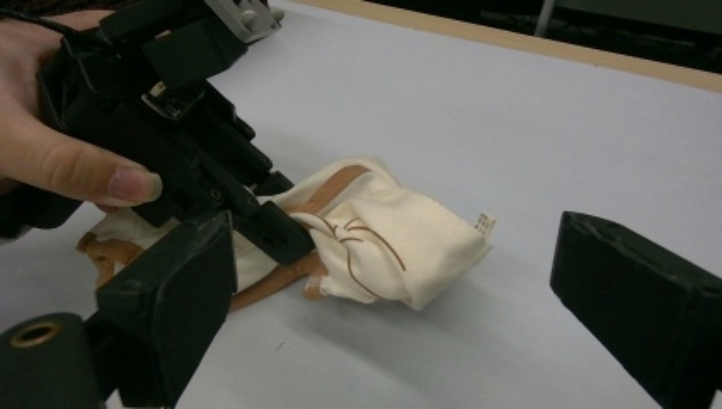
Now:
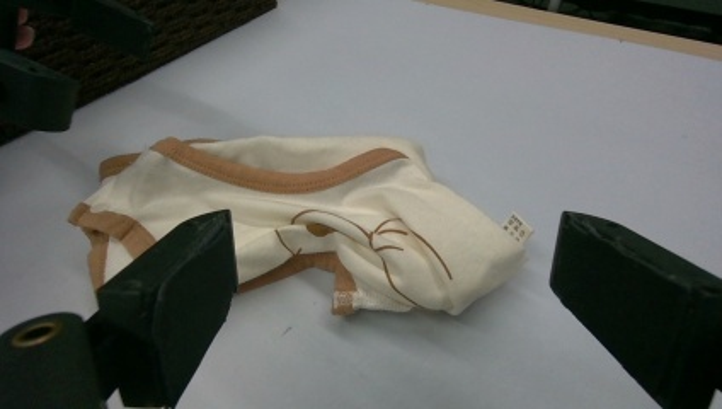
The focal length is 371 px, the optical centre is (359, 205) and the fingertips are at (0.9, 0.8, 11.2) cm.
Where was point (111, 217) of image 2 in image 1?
[116, 244]
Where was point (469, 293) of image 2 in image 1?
[425, 283]
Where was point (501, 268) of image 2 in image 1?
[459, 257]
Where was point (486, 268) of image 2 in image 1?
[441, 257]
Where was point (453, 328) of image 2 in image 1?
[419, 323]
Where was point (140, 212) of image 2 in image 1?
[143, 238]
